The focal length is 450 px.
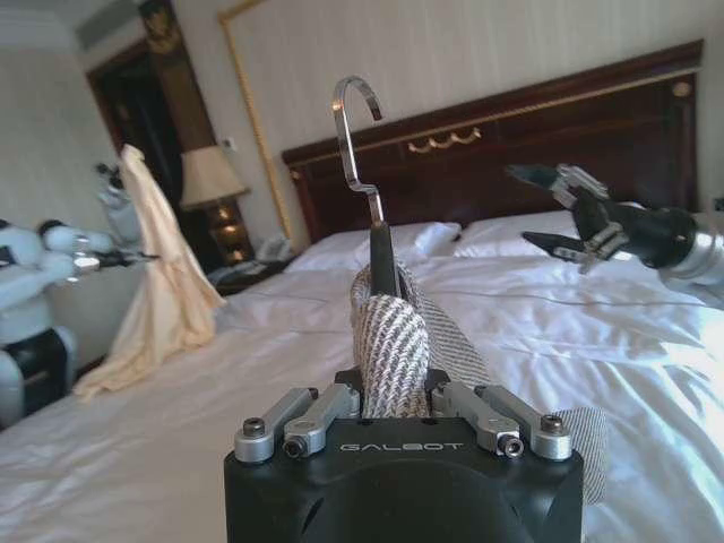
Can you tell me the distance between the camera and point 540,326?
1098 millimetres

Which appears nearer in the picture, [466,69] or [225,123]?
[466,69]

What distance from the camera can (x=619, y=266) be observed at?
1.25 m

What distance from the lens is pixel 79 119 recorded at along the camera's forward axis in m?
3.32

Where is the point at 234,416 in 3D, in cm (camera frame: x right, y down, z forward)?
(-32.5, 34.8, 111.3)

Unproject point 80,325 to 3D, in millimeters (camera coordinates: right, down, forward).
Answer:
(-2110, 352, 3292)

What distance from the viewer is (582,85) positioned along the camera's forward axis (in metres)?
1.71

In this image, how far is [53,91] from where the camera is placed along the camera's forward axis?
3189 mm

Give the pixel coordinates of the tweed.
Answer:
(390, 345)

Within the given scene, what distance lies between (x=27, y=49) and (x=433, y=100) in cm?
293.7

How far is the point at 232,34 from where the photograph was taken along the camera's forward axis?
251.5 cm

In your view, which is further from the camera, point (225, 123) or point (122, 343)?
point (225, 123)

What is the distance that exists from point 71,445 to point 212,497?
0.60m

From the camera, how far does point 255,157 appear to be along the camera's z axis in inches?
109.88

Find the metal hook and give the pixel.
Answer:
(342, 127)

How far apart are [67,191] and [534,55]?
3.23 meters

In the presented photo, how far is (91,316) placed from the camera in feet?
10.99

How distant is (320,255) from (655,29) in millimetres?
1634

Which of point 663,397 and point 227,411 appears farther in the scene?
point 227,411
